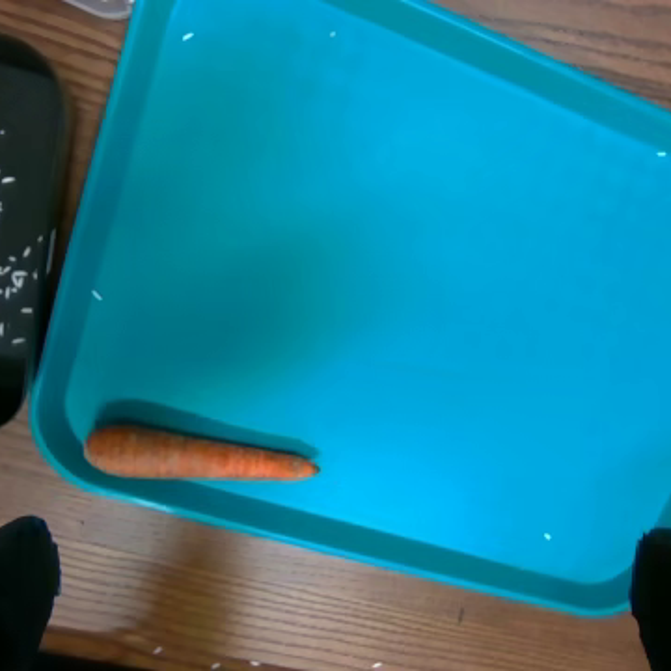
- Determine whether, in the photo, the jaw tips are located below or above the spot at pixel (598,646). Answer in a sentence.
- In the photo, the jaw tips are above the spot at pixel (598,646).
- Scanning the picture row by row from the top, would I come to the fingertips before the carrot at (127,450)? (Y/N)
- N.
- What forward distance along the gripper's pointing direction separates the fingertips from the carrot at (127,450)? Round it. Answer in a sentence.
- The forward offset of the carrot at (127,450) from the gripper's fingertips along the approach axis is 20 centimeters.
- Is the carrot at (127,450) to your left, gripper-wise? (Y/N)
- Y
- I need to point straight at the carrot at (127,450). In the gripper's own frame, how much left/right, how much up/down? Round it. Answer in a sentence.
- In the gripper's frame, pointing the fingers straight at the carrot at (127,450) calls for a shift of 12 centimeters left and 13 centimeters down.
